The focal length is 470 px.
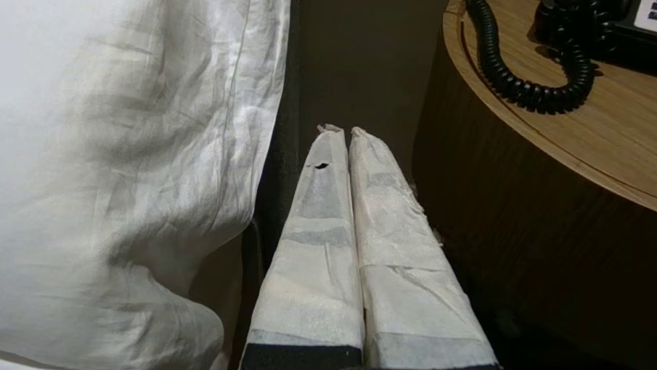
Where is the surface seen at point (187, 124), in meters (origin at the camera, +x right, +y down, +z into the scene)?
(-0.089, -0.038, 0.292)

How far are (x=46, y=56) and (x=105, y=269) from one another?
0.371ft

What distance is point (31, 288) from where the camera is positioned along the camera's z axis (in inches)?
7.74

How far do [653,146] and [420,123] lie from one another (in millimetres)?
191

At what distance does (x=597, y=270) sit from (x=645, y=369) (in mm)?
113

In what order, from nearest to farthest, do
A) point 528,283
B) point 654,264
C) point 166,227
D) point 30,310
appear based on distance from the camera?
point 30,310
point 166,227
point 654,264
point 528,283

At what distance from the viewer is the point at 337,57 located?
2.434 feet

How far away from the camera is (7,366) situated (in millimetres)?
207

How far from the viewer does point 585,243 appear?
0.32 metres

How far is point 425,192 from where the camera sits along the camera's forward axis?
464mm

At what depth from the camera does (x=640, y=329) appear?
339 millimetres

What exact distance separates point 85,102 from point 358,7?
527mm

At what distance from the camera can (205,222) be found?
27.8cm

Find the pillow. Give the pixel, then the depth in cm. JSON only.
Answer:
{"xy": [55, 118], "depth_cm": 21.5}

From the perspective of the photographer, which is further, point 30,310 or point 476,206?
point 476,206

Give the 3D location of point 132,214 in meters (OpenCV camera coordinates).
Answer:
(-0.097, 0.015, 0.228)

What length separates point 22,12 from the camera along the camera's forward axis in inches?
9.24

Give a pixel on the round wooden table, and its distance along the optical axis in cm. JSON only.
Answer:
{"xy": [562, 249], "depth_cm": 33.1}

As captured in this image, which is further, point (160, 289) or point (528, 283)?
point (528, 283)
